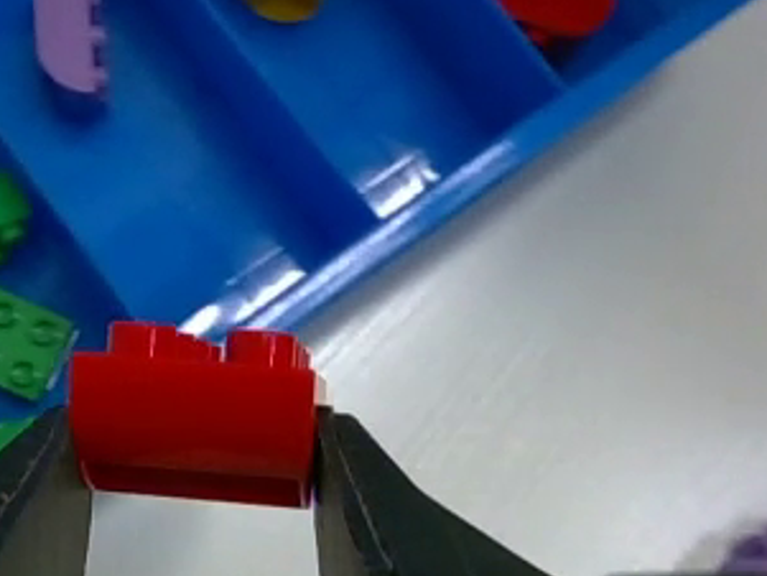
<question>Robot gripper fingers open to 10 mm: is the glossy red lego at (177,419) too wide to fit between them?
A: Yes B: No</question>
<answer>A</answer>
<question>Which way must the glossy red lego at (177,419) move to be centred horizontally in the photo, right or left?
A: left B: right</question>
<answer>B</answer>
